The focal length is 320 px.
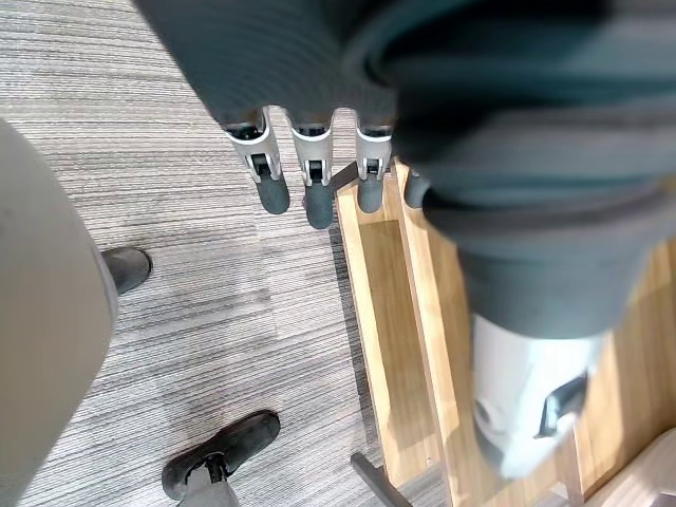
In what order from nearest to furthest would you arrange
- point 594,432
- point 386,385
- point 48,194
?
point 48,194, point 594,432, point 386,385

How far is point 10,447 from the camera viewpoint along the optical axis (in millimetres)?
114

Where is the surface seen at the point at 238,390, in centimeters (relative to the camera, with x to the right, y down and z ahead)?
(-18.2, 21.4, 53.7)

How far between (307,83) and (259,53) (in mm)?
11

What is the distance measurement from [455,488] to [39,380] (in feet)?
1.424

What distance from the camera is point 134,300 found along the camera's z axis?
47.4 cm

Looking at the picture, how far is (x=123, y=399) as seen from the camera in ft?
1.532

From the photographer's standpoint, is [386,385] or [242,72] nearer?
[242,72]

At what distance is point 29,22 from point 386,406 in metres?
0.781

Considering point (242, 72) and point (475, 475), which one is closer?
point (242, 72)

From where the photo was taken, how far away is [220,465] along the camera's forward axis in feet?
1.595

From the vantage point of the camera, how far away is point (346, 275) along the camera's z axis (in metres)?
0.635

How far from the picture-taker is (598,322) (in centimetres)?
5.0

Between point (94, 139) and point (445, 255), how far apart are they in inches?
20.28

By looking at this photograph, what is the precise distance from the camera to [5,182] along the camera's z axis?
122 millimetres

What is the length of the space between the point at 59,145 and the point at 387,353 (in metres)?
0.579

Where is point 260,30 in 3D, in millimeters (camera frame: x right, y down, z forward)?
(-15, -40, 55)

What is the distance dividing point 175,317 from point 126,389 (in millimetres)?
119

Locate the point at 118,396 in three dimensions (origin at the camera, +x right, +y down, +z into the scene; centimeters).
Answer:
(-33.1, 19.4, 46.4)

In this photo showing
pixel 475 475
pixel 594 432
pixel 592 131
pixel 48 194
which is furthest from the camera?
pixel 475 475

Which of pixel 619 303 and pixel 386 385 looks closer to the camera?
pixel 619 303

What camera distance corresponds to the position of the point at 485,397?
0.214ft

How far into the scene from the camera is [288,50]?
0.193 feet
